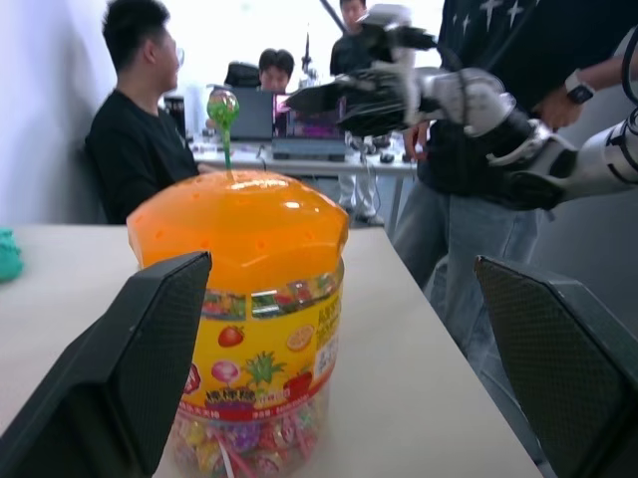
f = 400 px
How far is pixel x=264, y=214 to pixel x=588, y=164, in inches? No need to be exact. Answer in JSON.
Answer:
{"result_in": 15}
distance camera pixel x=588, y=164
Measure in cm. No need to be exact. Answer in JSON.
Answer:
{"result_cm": 42}
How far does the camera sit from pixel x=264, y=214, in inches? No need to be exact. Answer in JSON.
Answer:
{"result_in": 9}
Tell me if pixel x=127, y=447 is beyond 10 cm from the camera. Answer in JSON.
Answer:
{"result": false}
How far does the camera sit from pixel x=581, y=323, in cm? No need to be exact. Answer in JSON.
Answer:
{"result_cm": 6}
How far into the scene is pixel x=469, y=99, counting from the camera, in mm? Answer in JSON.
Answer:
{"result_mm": 434}
